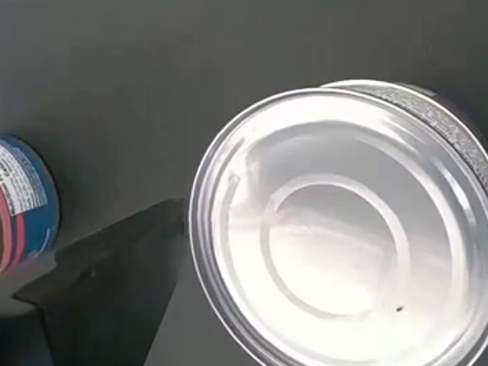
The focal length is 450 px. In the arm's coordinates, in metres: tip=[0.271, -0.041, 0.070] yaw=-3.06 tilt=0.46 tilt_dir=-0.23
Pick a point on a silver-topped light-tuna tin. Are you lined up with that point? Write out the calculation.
Silver-topped light-tuna tin: at (346, 207)
Spot straight below the gripper: (354, 216)
Error right in the image ≈ -0.002 m
Error up in the image ≈ 0.002 m
Image right, in the arm's axes = (cos(yaw), sin(yaw)) = (cos(-3.06), sin(-3.06)) = (-0.997, -0.082)
Image up, in the arm's axes = (-sin(yaw), cos(yaw)) = (0.082, -0.997)
Move = error right × image right + error up × image up = -0.002 × (-0.997, -0.082) + 0.002 × (0.082, -0.997) = (0.002, -0.002) m
New position = tip + move = (0.271, -0.041) + (0.002, -0.002) = (0.273, -0.043) m
Length of the move = √(0.002² + (-0.002)²) = 0.003 m
Lined up (within 0.02 m)? 0.003 < 0.02, so yes
